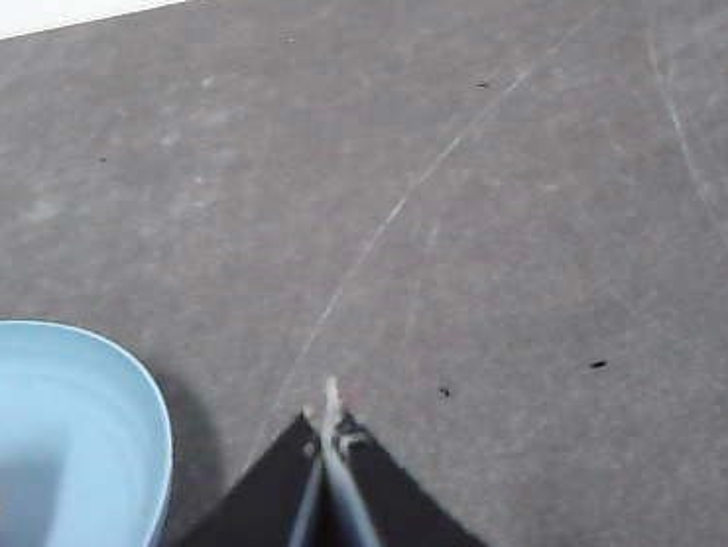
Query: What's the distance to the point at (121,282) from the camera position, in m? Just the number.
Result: 0.40
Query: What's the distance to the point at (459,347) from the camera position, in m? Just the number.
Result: 0.33
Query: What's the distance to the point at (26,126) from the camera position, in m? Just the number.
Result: 0.58
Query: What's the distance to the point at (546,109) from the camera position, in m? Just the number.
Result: 0.47
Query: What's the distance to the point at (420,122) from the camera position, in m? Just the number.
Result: 0.48
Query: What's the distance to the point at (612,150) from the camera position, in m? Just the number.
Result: 0.42
